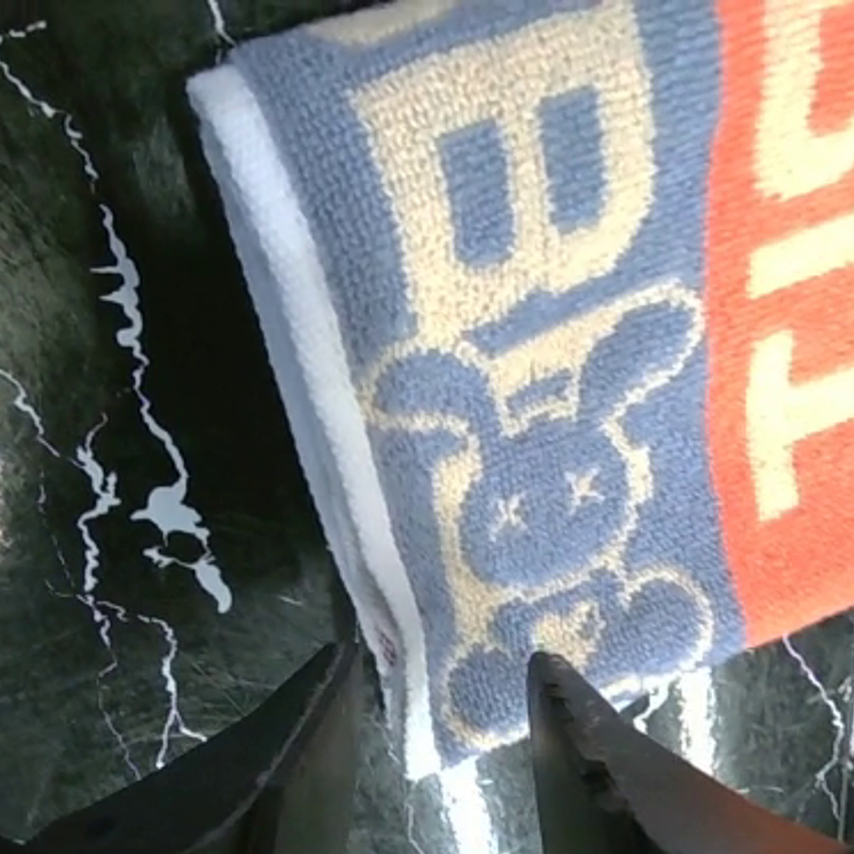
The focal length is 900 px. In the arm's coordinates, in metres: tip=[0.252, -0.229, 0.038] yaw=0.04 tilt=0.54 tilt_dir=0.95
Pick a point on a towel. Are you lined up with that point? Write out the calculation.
Towel: pixel (689, 320)
Going straight down, the gripper lands at: (431, 656)
Offset right in the image ≈ 0.043 m
Offset up in the image ≈ 0.055 m
Image right, in the arm's axes = (cos(yaw), sin(yaw)) = (cos(0.04), sin(0.04)) = (0.999, 0.040)
Image up, in the arm's axes = (-sin(yaw), cos(yaw)) = (-0.040, 0.999)
Move = offset right · image right + offset up · image up = 0.043 · (0.999, 0.040) + 0.055 · (-0.040, 0.999) = (0.041, 0.057) m
New position = tip + move = (0.252, -0.229) + (0.041, 0.057) = (0.293, -0.172) m
Distance to move = √(0.041² + 0.057²) = 0.070 m
Lined up (within 0.02 m)? 0.070 ≥ 0.02, so no
